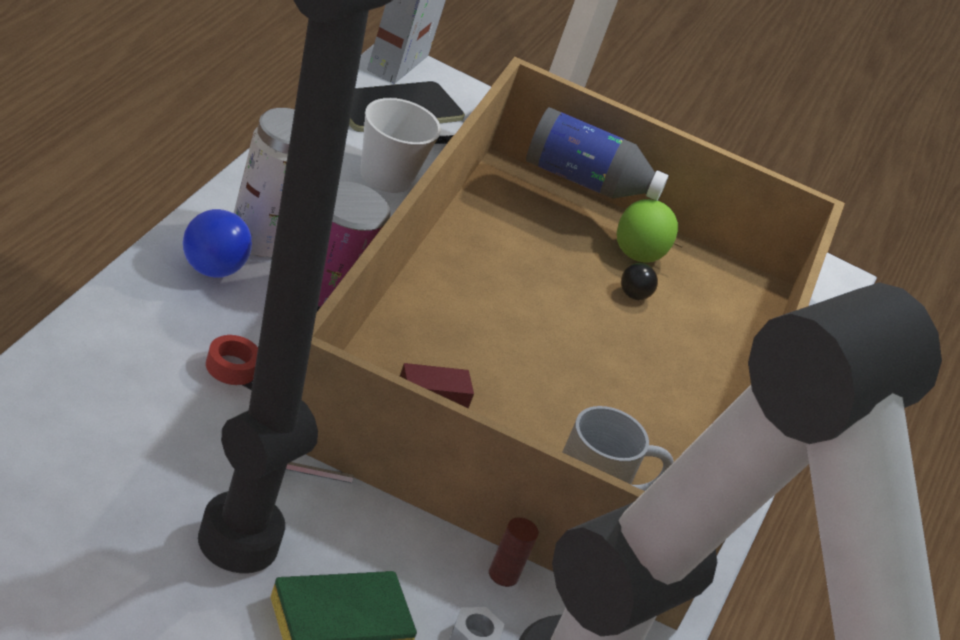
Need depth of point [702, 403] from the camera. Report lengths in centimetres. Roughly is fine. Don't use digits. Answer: one hundred eighty-two centimetres
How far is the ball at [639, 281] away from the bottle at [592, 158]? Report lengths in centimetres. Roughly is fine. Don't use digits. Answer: fifteen centimetres
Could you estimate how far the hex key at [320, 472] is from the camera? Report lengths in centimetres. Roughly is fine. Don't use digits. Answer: one hundred fifty-nine centimetres
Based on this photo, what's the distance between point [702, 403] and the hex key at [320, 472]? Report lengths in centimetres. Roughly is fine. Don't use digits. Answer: forty-four centimetres
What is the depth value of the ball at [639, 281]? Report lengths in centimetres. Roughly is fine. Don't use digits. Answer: one hundred ninety centimetres
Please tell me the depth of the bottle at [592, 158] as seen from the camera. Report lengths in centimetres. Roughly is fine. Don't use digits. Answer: one hundred ninety-four centimetres
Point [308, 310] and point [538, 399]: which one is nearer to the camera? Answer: point [308, 310]
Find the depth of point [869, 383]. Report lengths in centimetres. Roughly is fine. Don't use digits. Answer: one hundred thirteen centimetres
